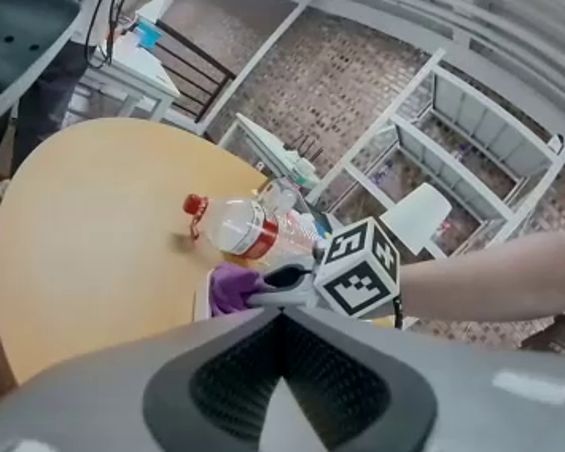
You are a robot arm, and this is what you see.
Q1. Could you estimate how far the spot at (368,145) is from the camera?
A. 1.91 m
B. 1.21 m
C. 3.00 m
D. 4.72 m
A1. A.

Q2. Looking at this photo, is the spot at (198,56) farther from the camera than the spot at (115,86)?
A. No
B. Yes
A2. B.

Q3. What depth would a depth sensor at the camera report for the spot at (120,239)?
A. 0.28 m
B. 0.15 m
A3. A.

Q4. Estimate, in the real 3D scene, the distance from the spot at (196,66) to the spot at (115,86).
A. 7.86 m
B. 2.52 m
C. 4.45 m
A4. B.

Q5. Tell me how far it is between the spot at (409,27) and the spot at (408,244).
A. 4.19 m
B. 2.44 m
C. 7.21 m
D. 12.40 m
A5. B.

Q6. From where the camera sits, does the spot at (408,244) lie nearer than the spot at (196,66)?
A. Yes
B. No
A6. A.

Q7. how far away is the spot at (409,27) from the camera in this shot
A. 2.45 m
B. 1.73 m
C. 0.87 m
D. 1.23 m
A7. B.

